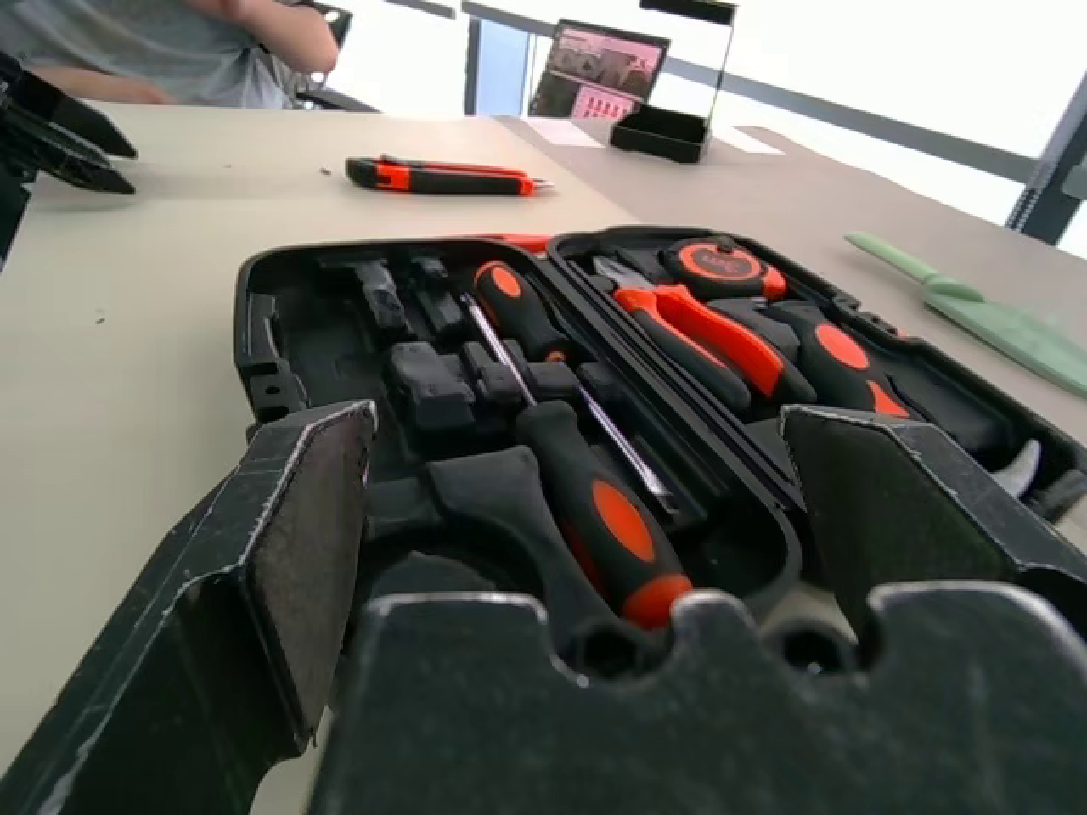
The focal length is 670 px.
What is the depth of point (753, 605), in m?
0.17
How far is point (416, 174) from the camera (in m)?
0.49
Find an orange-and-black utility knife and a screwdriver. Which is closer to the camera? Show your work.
Orange-and-black utility knife: pixel (376, 174), depth ≈ 47.9 cm
Screwdriver: pixel (617, 539), depth ≈ 18.8 cm
Comparison: 18.8 < 47.9
Closer to the camera: screwdriver
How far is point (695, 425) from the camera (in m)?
0.23
